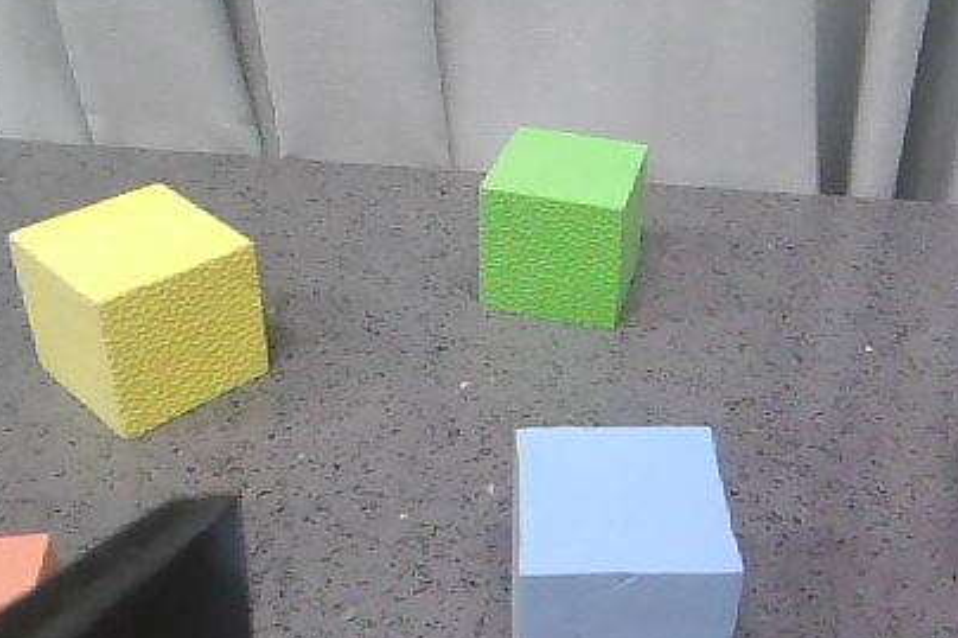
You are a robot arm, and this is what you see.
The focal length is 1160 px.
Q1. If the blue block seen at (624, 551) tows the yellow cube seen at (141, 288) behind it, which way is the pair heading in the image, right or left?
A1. right

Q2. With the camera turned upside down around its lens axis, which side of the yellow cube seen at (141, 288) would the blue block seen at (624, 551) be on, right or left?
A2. left

